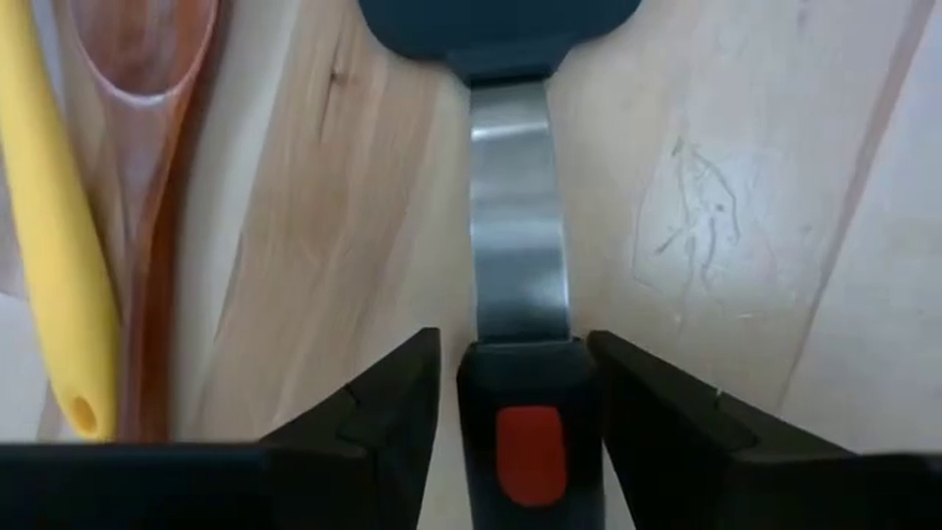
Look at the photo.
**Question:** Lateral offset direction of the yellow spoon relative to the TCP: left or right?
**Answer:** left

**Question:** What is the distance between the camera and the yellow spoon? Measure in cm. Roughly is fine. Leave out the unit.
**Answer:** 11

